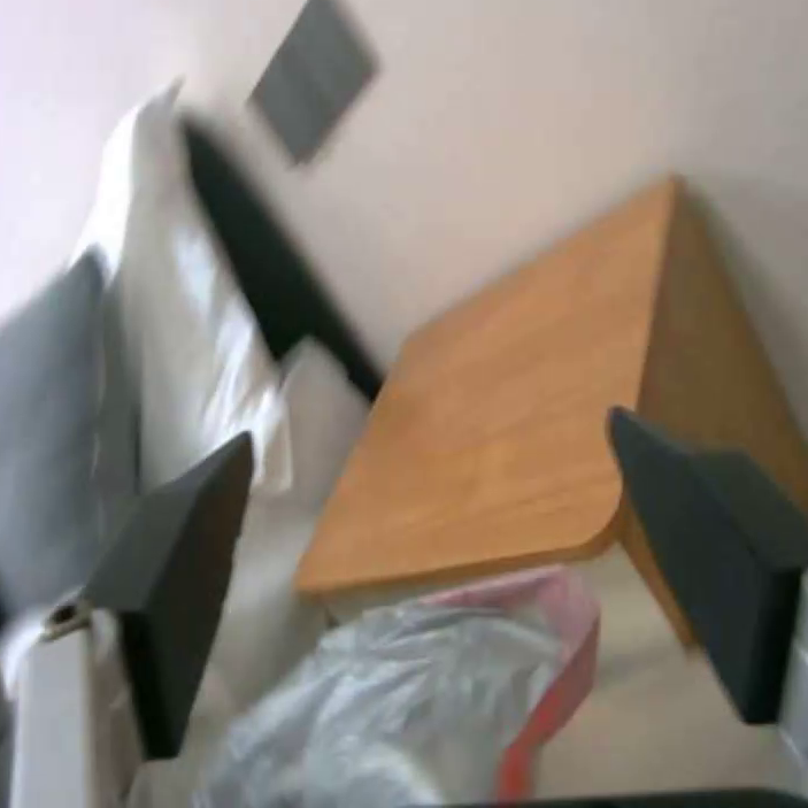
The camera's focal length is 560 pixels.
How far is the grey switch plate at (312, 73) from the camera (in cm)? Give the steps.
Physical size ≈ 16.0 cm
Edge pixels: (272, 127), (351, 23)
Size in pixels = √((351 - 272)² + (127 - 23)²) = 131 px
Distance = focal length · physical size / size in pixels = 560 · 16.0 / 131 = 68.4 cm
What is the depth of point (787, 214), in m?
0.542
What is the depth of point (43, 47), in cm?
81.9
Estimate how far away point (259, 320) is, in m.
0.829
